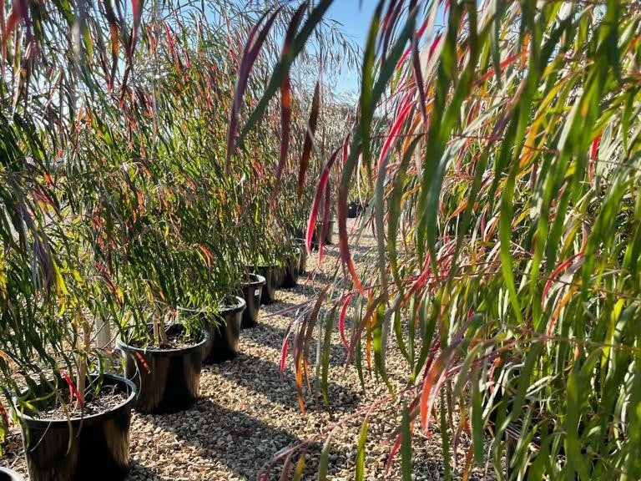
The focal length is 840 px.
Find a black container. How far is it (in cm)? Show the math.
Location: (165, 373)
Opposite edges: (136, 397), (209, 337)
Apparent span = sqrt((209 - 136)^2 + (397 - 337)^2) = 94 px
Real span: about 42.5 cm
Distance = focal length * real span / apparent span = 840 * 42.5 / 94 = 379.8 cm
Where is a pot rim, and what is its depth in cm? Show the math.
Location: (89, 417)
Opposite edges: (21, 422), (137, 392)
Apparent span = sqrt((137 - 21)^2 + (422 - 392)^2) = 120 px
Real span: about 45.5 cm
Distance = focal length * real span / apparent span = 840 * 45.5 / 120 = 318.5 cm
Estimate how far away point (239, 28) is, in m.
3.659
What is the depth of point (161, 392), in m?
3.787
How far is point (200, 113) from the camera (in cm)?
356.4
